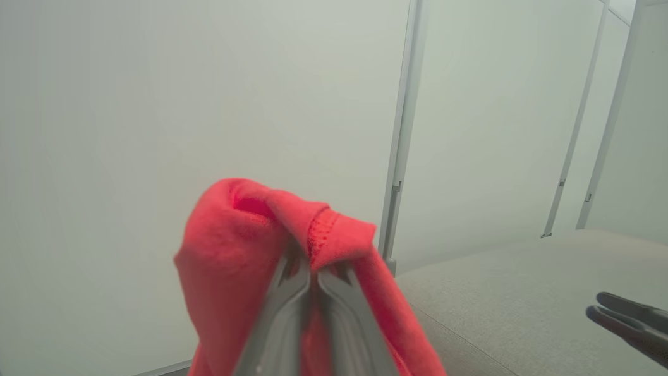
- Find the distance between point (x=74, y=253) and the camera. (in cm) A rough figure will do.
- 55 cm, roughly.
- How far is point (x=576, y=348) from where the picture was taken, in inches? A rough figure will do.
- Roughly 18 in from the viewpoint.
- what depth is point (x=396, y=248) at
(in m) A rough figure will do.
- Roughly 1.06 m from the viewpoint.
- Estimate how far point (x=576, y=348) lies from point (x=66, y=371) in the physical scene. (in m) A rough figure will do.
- They're about 0.96 m apart.
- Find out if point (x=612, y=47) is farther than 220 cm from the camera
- no
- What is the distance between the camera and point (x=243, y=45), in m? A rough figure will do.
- Estimated at 0.65 m.
